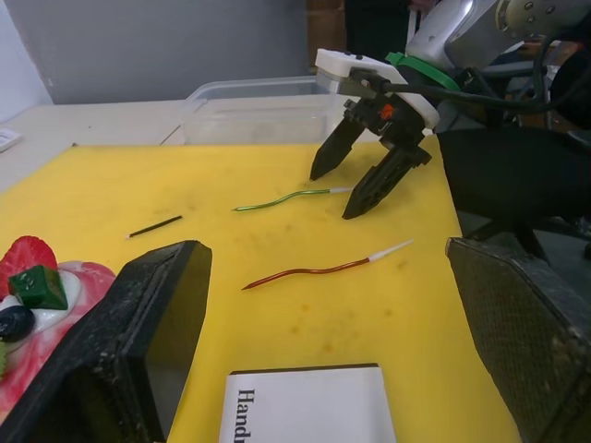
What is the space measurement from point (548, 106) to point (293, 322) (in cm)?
24.2

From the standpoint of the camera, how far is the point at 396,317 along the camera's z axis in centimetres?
23.3

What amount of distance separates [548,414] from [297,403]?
145mm

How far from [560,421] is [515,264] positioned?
0.092 feet

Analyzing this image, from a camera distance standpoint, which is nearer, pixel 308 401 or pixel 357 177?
pixel 308 401

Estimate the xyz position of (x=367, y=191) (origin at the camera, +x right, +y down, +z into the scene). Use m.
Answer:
(0.062, -0.027, 0.311)

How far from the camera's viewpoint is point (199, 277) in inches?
3.52

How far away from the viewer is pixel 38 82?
2.456 ft

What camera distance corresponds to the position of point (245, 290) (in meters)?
0.263

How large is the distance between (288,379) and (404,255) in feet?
0.430

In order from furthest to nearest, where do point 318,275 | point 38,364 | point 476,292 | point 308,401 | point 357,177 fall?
point 357,177
point 318,275
point 308,401
point 38,364
point 476,292

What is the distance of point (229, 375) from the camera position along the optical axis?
8.15 inches

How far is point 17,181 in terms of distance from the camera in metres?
0.467

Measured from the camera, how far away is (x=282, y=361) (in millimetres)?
216

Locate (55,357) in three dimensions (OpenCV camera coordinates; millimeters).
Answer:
(-37, 21, 57)

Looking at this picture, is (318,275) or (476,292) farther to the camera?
(318,275)

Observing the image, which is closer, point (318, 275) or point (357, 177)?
point (318, 275)

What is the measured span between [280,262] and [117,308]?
0.220m

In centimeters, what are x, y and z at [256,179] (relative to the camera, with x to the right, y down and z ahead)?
(-4.1, -4.6, 38.7)

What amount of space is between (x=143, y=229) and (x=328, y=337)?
0.200 meters

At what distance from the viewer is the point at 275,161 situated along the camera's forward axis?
41.6 cm

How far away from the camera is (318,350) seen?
0.220 m

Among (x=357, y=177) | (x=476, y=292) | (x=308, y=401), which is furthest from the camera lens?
(x=357, y=177)
